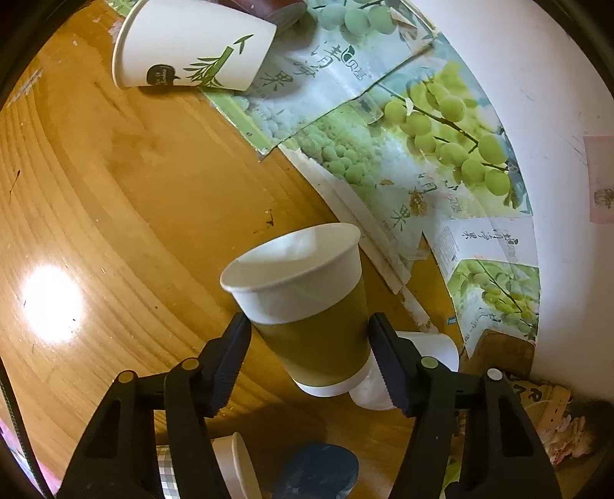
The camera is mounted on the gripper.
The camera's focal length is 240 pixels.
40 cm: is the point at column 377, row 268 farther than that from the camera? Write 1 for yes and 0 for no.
0

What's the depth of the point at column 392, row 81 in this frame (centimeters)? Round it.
~14 cm.

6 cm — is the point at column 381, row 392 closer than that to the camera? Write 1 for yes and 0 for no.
0

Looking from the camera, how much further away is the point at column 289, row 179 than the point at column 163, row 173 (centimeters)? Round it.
~3 cm.

